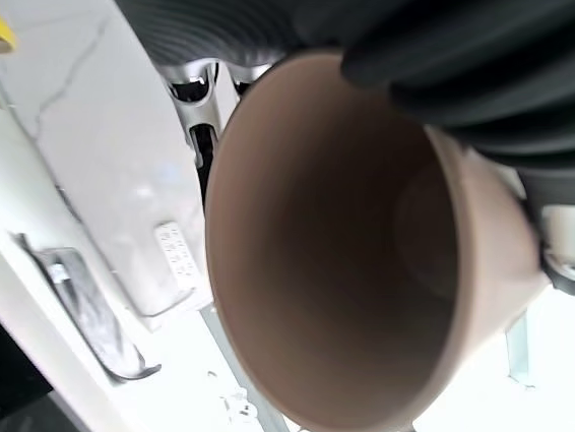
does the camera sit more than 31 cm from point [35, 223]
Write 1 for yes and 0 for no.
1
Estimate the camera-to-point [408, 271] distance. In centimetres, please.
14.3
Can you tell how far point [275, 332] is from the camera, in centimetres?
10.9
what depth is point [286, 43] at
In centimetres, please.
8.1
